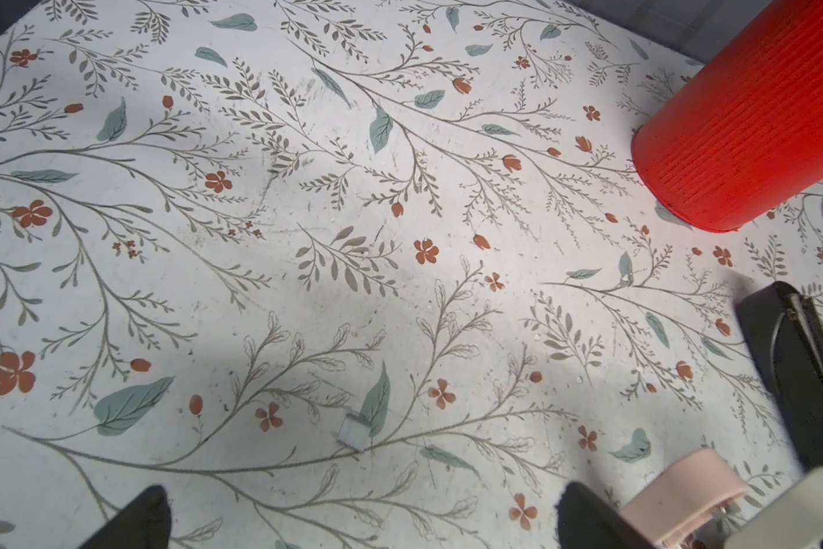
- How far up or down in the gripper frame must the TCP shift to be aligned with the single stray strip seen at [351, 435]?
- The up/down move of the end effector in its own frame that lines it up with the single stray strip seen at [351, 435] is 58mm down.
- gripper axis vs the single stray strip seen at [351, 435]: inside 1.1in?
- no
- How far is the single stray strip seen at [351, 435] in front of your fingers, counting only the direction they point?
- Projected onto the approach axis, the distance from the fingertips to the single stray strip seen at [351, 435] comes to 76mm.
